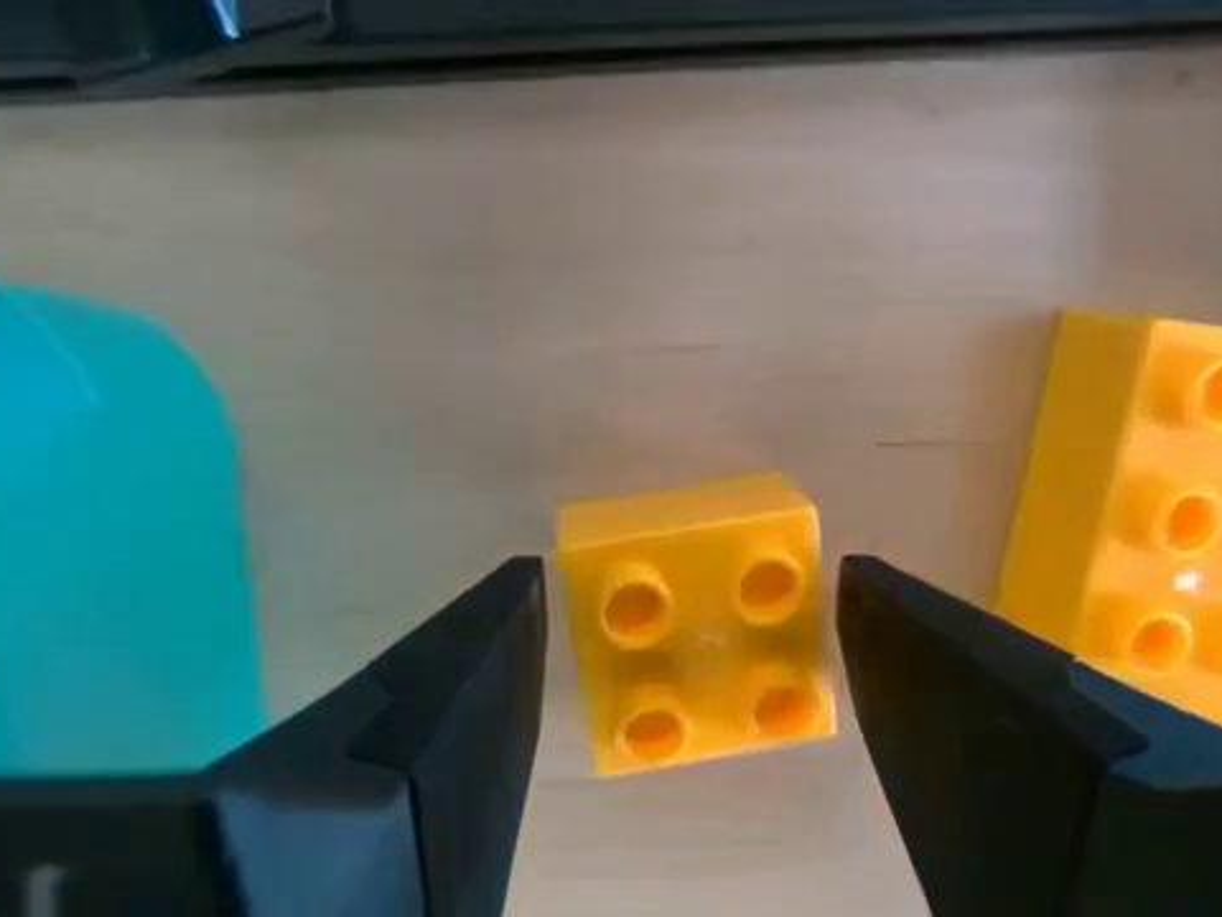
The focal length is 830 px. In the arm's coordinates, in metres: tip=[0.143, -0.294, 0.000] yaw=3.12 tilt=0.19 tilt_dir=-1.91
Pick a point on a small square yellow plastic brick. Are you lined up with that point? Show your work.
Small square yellow plastic brick: pixel (688, 561)
Spot straight below the gripper: (696, 598)
Offset right in the image: about -0.002 m
Offset up in the image: about 0.007 m
Image right, in the arm's axes = (cos(yaw), sin(yaw)) = (cos(3.12), sin(3.12)) = (-1.000, 0.022)
Image up, in the arm's axes = (-sin(yaw), cos(yaw)) = (-0.022, -1.000)
Move = offset right * image right + offset up * image up = -0.002 * (-1.000, 0.022) + 0.007 * (-0.022, -1.000) = (0.002, -0.007) m
Goal = tip + move = (0.143, -0.294) + (0.002, -0.007) = (0.145, -0.301) m
Distance to move = sqrt(0.002^2 + (-0.007)^2) = 0.007 m
Lined up (within 0.02 m)? 0.007 < 0.02, so yes
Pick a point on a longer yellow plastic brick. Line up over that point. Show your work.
Longer yellow plastic brick: pixel (1210, 421)
Spot straight below the gripper: (696, 598)
Offset right in the image: about 0.058 m
Offset up in the image: about 0.024 m
Image right, in the arm's axes = (cos(yaw), sin(yaw)) = (cos(3.12), sin(3.12)) = (-1.000, 0.022)
Image up, in the arm's axes = (-sin(yaw), cos(yaw)) = (-0.022, -1.000)
Move = offset right * image right + offset up * image up = 0.058 * (-1.000, 0.022) + 0.024 * (-0.022, -1.000) = (-0.059, -0.023) m
Goal = tip + move = (0.143, -0.294) + (-0.059, -0.023) = (0.084, -0.317) m
Distance to move = sqrt((-0.059)^2 + (-0.023)^2) = 0.063 m
Already lined up (within 0.02 m)? 0.063 >= 0.02, so no
